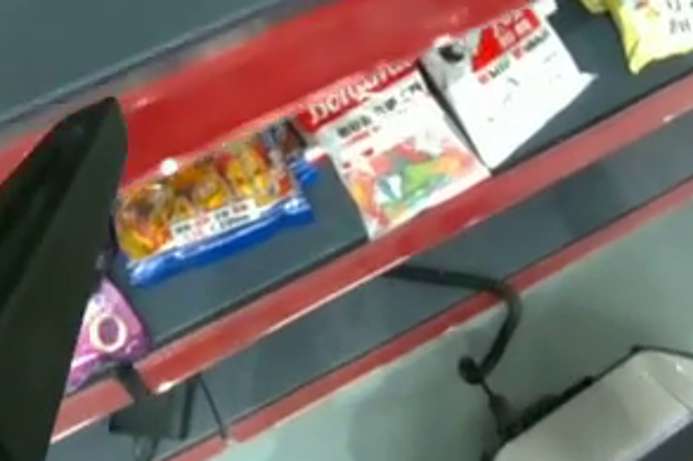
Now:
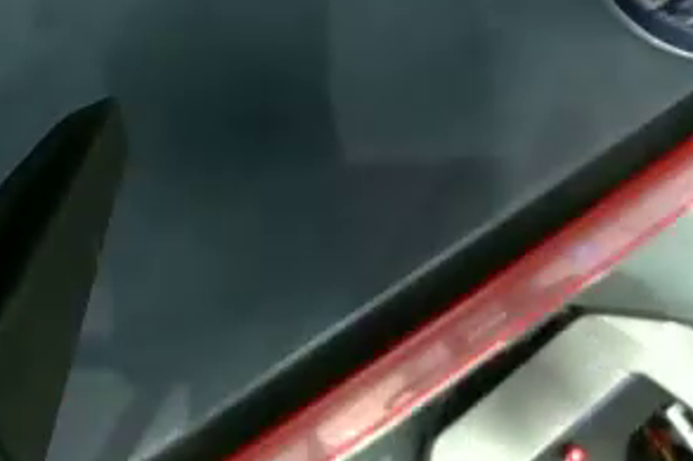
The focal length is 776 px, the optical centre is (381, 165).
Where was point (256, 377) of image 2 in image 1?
out of view
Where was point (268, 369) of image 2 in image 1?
out of view
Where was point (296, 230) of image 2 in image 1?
out of view
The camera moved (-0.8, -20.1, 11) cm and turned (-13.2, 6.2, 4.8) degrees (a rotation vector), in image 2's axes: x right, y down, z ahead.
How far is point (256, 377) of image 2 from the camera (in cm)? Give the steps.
In image 1: out of view, so can't triangulate
Depth ≈ 16.6 cm
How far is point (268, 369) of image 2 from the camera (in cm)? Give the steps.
In image 1: out of view, so can't triangulate
Depth ≈ 16.7 cm
